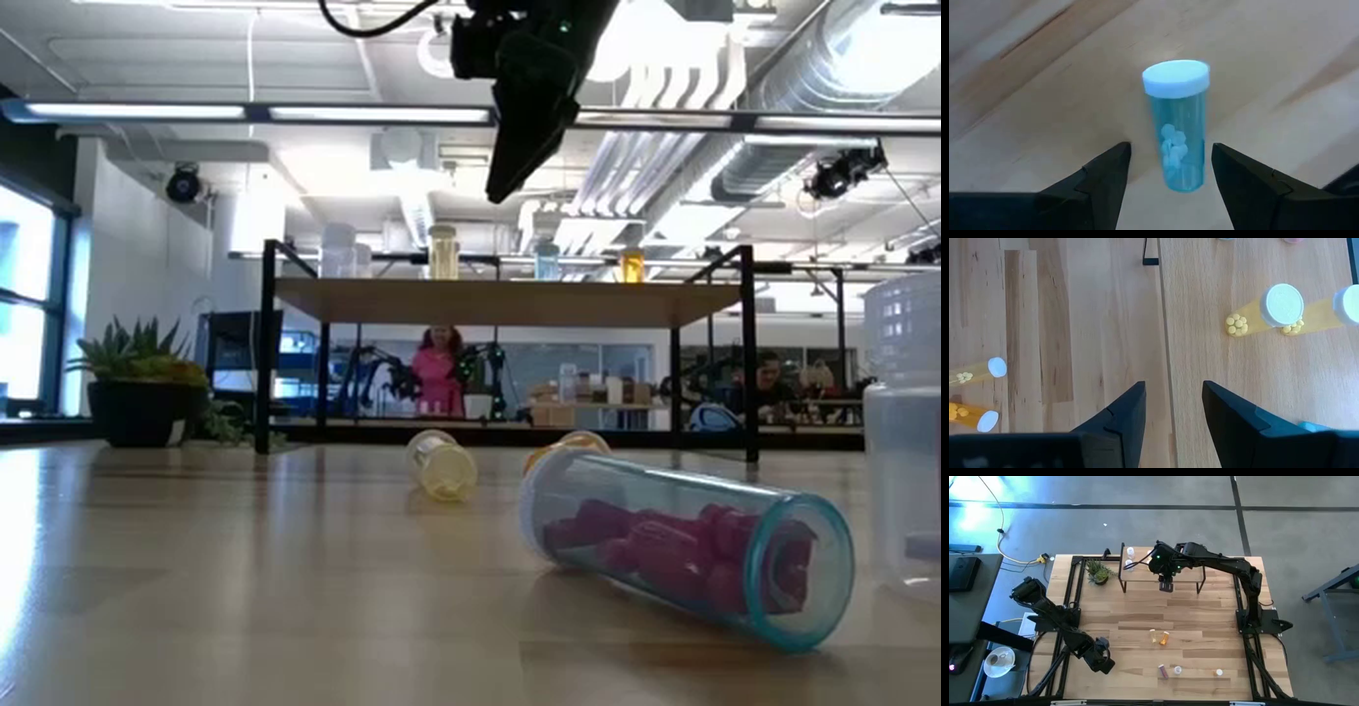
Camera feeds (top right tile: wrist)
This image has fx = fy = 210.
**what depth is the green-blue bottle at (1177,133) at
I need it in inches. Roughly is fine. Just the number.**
4

